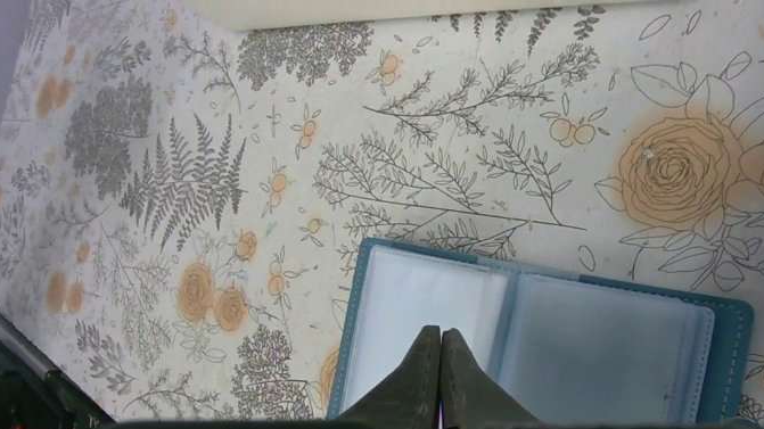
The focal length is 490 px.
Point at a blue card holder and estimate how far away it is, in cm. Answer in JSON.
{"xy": [561, 327], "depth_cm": 17.8}
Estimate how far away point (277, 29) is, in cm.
30.7
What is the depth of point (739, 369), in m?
0.15
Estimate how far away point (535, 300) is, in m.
0.18
